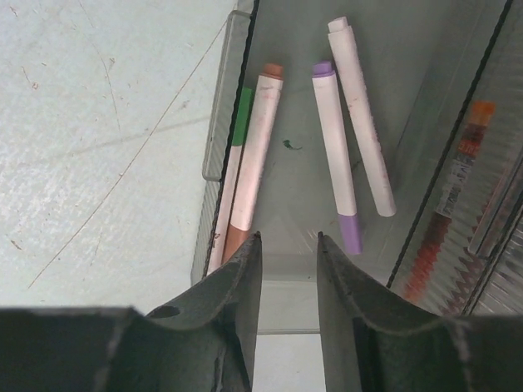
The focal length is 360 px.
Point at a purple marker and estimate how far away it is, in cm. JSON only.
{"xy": [323, 71], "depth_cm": 19.6}
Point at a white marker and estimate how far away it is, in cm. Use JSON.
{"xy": [342, 43], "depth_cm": 18.6}
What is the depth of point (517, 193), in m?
0.138
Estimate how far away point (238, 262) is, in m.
0.109
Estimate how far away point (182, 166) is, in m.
0.203
